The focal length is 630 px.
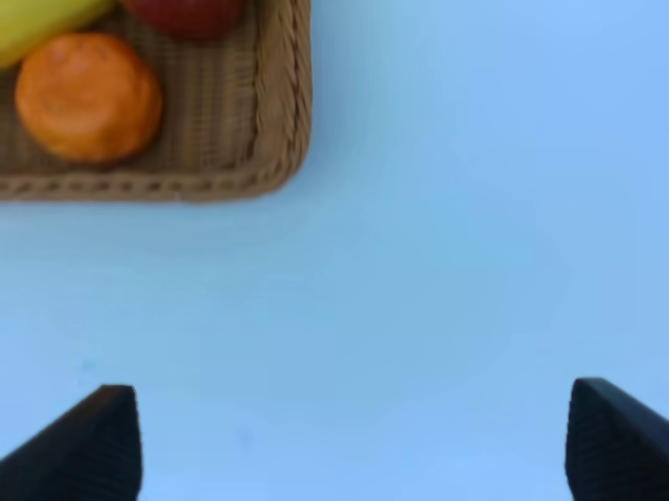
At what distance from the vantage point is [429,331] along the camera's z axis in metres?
0.396

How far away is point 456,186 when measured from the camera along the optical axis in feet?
1.356

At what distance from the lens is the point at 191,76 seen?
0.416 m

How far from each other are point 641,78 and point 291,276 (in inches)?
10.61

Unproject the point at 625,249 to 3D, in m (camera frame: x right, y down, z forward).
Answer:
(0.187, -0.003, 0.406)

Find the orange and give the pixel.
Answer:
[89, 96]

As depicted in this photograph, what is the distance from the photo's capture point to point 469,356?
1.291 feet

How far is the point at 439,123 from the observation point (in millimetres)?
421

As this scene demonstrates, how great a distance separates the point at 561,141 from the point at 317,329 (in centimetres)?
20.3

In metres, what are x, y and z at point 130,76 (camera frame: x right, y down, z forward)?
(-0.113, -0.100, 0.356)

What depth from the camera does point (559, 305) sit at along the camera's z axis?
1.311ft

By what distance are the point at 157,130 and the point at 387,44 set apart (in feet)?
0.540

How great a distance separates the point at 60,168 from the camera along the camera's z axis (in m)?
0.394

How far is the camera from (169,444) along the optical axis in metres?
0.383

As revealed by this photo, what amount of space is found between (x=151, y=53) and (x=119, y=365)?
0.665 ft
